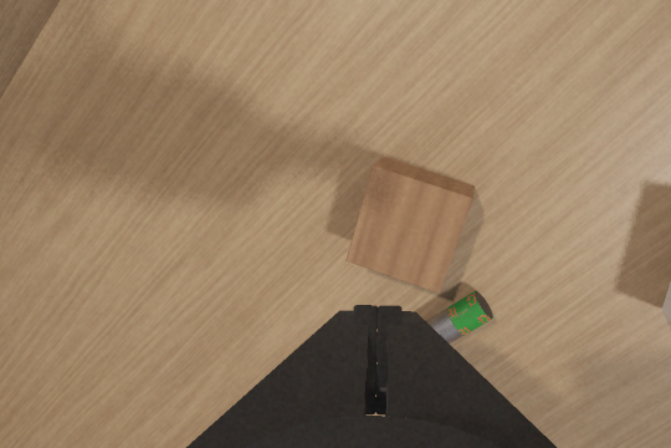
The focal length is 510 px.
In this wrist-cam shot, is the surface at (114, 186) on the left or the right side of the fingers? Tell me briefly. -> Left, I think.
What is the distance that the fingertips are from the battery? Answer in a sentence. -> That's about 9.8 cm.
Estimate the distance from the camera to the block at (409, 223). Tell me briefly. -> Estimated at 20.2 cm.
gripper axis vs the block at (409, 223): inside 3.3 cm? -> yep
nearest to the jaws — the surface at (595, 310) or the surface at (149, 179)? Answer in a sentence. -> The surface at (595, 310) is nearer.
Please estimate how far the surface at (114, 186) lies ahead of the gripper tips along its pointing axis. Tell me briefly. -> 12.9 cm in the pointing direction.
